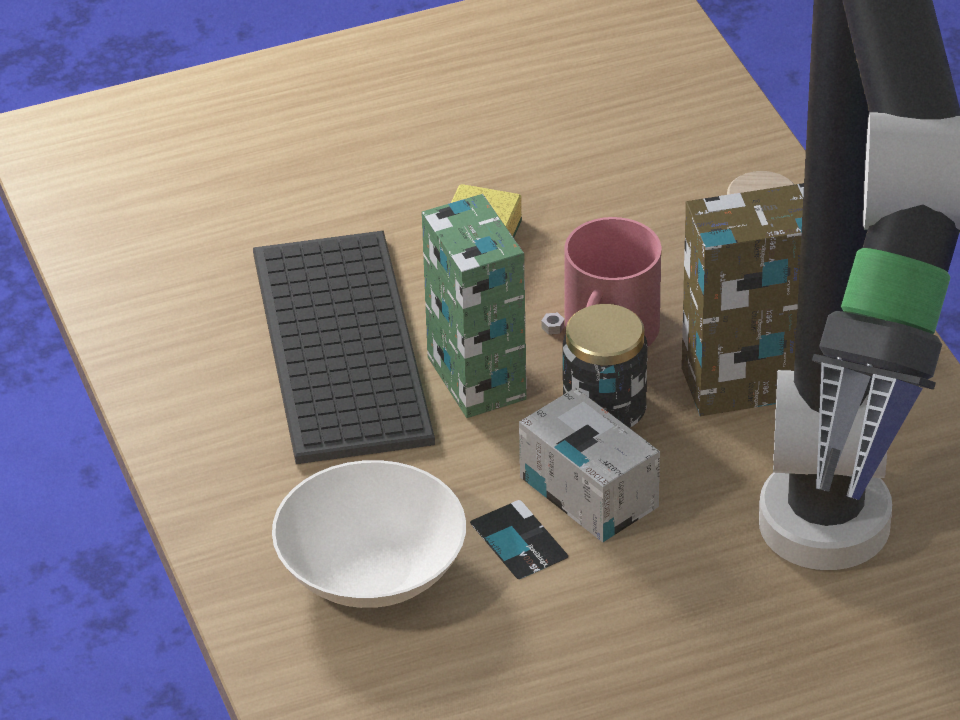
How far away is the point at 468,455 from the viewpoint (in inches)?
126.53

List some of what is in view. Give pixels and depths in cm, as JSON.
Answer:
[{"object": "mug", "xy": [614, 269], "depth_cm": 335.1}, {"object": "jar", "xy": [607, 360], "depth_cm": 316.7}]

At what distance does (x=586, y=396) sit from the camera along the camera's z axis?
316.5 cm

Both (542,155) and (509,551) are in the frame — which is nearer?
(509,551)

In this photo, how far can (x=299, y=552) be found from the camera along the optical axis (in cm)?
309.8

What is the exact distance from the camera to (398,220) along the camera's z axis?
346.5 cm

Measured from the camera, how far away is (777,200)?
10.347 ft

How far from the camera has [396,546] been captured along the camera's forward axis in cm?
312.3

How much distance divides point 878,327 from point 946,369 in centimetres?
65.5

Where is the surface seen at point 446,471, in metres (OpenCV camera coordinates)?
(-0.031, 0.102, 3.199)

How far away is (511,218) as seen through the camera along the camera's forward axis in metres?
3.414

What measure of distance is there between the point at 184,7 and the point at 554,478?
1.882m

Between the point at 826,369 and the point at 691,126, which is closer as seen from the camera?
the point at 826,369

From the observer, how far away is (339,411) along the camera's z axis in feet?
10.623

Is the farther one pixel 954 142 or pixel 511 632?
pixel 511 632

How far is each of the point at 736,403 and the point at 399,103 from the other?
0.571 metres

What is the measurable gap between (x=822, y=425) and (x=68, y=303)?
960 mm

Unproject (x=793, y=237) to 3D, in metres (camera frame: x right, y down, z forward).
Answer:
(0.280, -0.110, 3.121)
